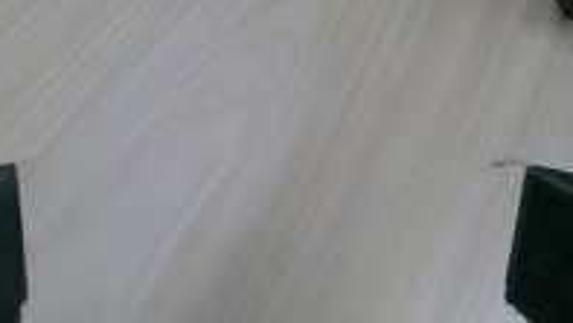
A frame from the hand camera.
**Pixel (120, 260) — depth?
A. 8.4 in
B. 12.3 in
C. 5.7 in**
A

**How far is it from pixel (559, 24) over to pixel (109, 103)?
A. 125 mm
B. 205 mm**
B

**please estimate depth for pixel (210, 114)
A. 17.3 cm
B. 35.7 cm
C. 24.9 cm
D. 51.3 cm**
C

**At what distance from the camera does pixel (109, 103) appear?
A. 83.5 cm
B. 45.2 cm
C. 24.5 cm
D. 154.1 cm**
C

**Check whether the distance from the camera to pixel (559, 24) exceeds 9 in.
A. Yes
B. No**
A

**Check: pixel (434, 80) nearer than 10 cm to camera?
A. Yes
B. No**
B

